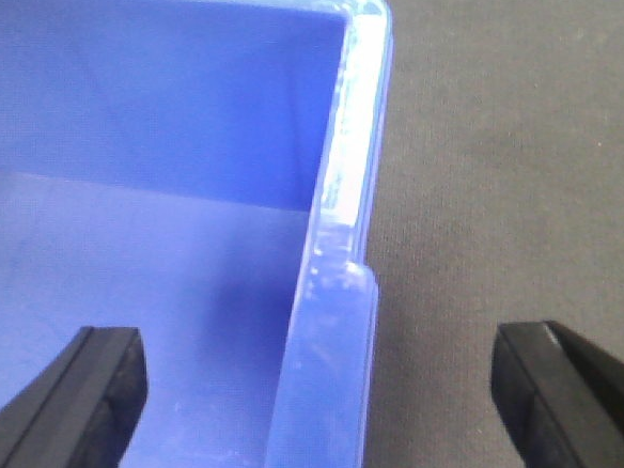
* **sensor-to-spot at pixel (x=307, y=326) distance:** 16 centimetres
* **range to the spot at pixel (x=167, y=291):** 34 centimetres
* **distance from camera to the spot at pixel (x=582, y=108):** 41 centimetres
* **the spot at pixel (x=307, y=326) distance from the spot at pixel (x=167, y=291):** 19 centimetres
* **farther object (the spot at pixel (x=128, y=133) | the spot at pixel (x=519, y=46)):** the spot at pixel (x=519, y=46)
